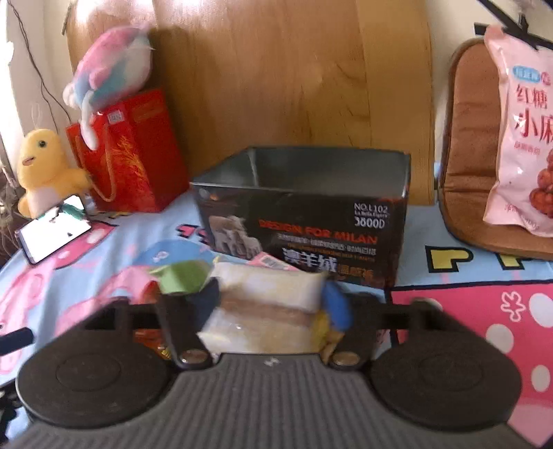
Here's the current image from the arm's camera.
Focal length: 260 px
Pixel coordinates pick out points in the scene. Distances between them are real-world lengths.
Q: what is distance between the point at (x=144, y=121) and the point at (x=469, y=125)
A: 43.2 cm
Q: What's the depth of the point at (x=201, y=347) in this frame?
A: 6.1 cm
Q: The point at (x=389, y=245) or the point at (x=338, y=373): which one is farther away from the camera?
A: the point at (x=389, y=245)
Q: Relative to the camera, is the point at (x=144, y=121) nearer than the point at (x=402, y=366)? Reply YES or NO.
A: NO
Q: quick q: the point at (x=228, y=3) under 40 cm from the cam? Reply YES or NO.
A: YES
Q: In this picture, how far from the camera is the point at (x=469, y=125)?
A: 18.5 cm
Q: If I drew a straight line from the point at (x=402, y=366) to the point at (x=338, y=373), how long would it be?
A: 1.6 cm
